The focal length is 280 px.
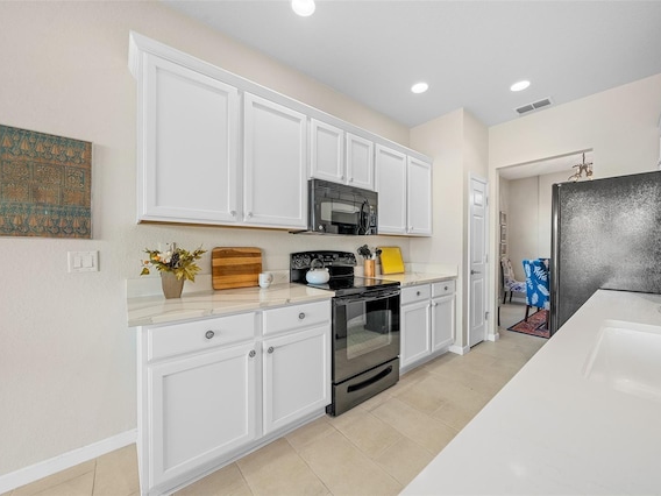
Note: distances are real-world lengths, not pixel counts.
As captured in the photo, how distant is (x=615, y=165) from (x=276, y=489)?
3.83 m

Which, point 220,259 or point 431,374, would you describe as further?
point 431,374

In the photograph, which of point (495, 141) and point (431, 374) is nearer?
point (431, 374)

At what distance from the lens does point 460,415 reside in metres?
2.03

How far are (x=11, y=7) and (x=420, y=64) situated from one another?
259 centimetres

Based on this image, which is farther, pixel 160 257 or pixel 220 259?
pixel 220 259

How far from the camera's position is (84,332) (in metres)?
1.62

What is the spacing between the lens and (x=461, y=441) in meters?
0.45

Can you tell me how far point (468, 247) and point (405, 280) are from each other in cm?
103

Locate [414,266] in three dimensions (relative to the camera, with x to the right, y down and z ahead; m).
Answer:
(1.08, 0.23, 3.56)

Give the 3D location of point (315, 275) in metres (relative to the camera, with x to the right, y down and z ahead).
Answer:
(-0.12, 0.22, 2.28)

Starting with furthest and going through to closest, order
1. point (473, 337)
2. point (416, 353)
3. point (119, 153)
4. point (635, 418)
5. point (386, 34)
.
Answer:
point (473, 337)
point (416, 353)
point (386, 34)
point (119, 153)
point (635, 418)

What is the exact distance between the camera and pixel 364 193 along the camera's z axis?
260 centimetres

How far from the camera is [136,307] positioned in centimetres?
147

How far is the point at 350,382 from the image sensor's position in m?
2.08

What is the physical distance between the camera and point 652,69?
2392 millimetres

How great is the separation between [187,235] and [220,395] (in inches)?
41.7

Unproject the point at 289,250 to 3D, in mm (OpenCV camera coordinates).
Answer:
(-359, 27, 2468)

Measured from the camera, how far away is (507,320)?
179 inches

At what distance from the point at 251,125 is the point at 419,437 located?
7.63 ft

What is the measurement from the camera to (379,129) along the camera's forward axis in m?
3.28

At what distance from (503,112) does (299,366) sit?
346 cm

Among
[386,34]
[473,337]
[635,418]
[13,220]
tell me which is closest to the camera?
[635,418]
